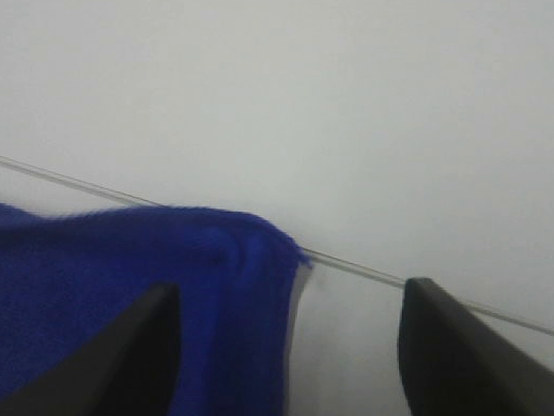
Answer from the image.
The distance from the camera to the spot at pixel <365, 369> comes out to 184 mm.
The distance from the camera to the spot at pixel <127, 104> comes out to 238 mm.
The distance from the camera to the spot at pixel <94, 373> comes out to 81 mm.
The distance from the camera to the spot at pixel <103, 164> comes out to 219 mm.
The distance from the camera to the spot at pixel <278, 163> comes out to 222 mm.
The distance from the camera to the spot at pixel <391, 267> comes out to 198 mm.
